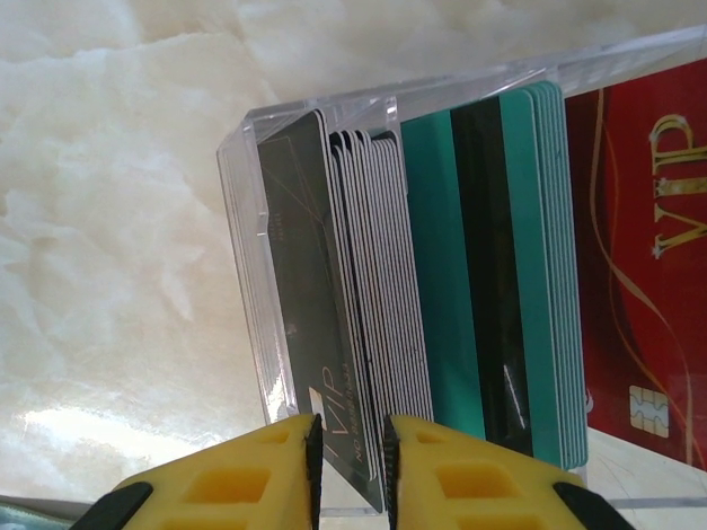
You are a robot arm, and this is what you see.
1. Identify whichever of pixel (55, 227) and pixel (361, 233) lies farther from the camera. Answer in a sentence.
That's pixel (55, 227).
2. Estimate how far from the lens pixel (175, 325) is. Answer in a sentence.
It's about 15.3 cm away.
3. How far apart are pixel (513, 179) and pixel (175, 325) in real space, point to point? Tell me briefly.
Best guess: 11.9 cm.
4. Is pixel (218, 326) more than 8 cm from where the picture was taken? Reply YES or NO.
YES
